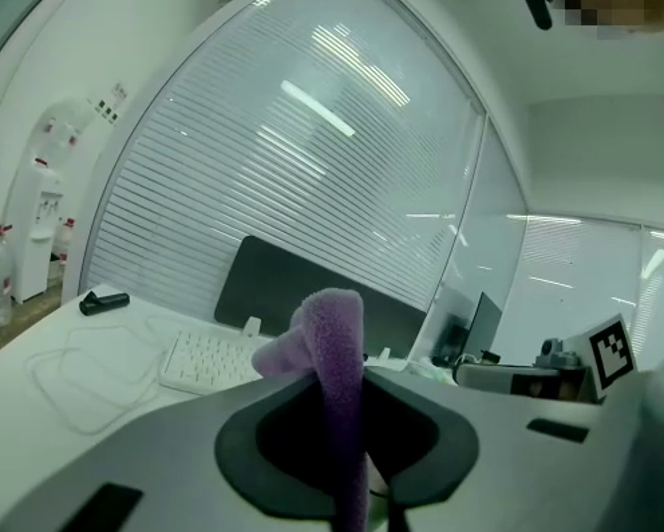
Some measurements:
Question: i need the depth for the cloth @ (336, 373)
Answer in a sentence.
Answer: The z-distance from the camera to the cloth @ (336, 373) is 90 mm.

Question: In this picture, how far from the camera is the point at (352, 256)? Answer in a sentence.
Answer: In camera coordinates, the point at (352, 256) has a depth of 679 mm.

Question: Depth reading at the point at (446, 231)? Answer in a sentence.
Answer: The distance between the lens and the point at (446, 231) is 892 mm.

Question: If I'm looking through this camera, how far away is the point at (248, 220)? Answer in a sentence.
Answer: The point at (248, 220) sits 514 mm from the camera.

